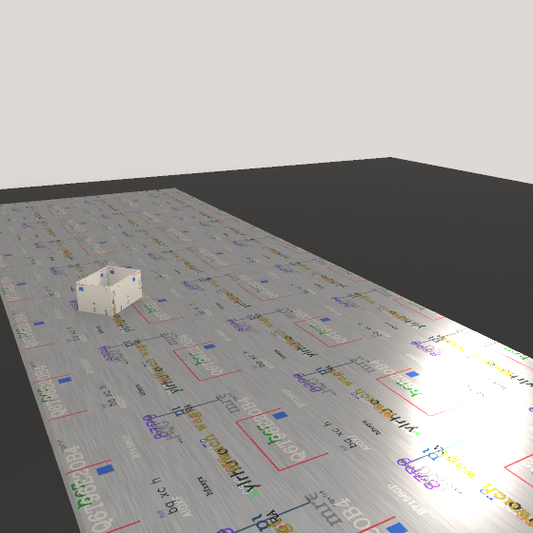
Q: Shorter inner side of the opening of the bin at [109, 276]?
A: 6.1 cm
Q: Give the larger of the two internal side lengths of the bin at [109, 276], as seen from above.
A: 8.6 cm
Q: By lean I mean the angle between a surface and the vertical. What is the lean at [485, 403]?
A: 90 degrees
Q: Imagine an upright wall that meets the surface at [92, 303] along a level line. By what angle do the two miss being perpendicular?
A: 90 degrees
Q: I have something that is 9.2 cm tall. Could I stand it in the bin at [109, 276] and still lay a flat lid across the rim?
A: no
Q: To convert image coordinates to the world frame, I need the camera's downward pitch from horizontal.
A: 19 degrees
